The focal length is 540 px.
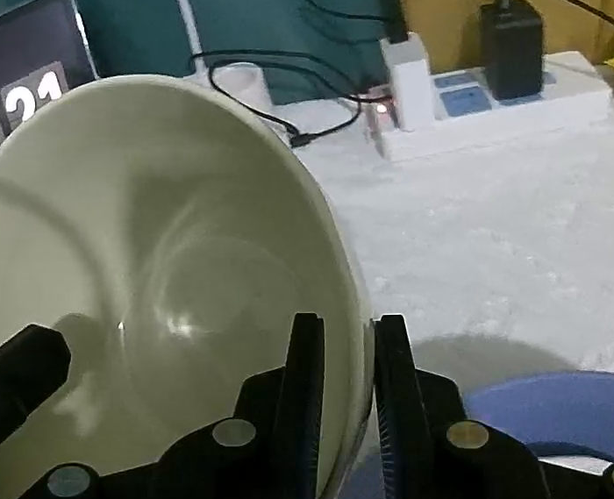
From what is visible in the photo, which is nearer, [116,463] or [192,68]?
[116,463]

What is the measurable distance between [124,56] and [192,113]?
1.117 feet

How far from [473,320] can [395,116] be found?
0.572 ft

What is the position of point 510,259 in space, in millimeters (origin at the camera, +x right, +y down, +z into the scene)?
(122, 8, 311)

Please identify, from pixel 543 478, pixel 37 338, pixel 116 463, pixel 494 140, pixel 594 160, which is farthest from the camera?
pixel 494 140

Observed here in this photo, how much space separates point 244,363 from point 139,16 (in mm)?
337

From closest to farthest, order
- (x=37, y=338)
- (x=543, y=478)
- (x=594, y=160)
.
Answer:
1. (x=543, y=478)
2. (x=37, y=338)
3. (x=594, y=160)

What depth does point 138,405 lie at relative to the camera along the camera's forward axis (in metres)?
0.163

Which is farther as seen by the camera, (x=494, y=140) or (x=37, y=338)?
(x=494, y=140)

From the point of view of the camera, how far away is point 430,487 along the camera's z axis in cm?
7.4

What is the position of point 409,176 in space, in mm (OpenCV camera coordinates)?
(73, -52, 379)

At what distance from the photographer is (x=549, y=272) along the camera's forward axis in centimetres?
29.8

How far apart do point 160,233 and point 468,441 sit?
0.383 feet

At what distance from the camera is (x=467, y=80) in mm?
401

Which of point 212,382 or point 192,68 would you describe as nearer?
point 212,382

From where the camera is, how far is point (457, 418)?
87 millimetres

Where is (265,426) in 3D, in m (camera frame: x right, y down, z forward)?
(-0.007, 0.030, 0.087)

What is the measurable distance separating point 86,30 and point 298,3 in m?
0.184

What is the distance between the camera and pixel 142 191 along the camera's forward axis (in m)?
0.154

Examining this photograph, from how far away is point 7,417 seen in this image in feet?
0.357

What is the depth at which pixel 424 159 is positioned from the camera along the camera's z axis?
388mm

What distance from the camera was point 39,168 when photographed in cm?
13.4

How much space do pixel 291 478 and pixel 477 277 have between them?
0.255 m
